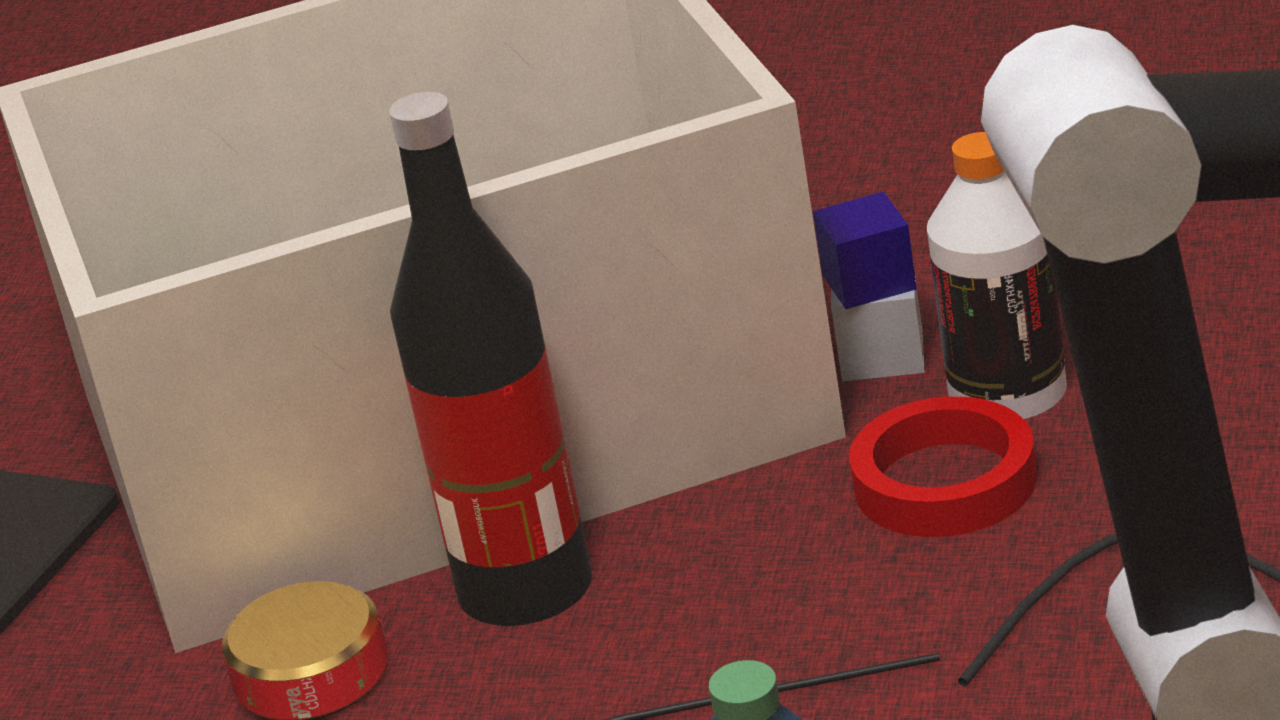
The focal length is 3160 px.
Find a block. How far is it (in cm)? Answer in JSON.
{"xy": [879, 337], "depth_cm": 185.4}
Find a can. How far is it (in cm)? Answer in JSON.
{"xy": [305, 651], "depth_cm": 167.0}
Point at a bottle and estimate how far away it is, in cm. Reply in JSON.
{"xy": [994, 289], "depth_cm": 176.2}
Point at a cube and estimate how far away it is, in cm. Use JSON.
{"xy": [865, 250], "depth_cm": 182.4}
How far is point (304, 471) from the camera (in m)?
1.719
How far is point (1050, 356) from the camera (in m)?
1.799
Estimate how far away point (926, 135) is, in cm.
210.9
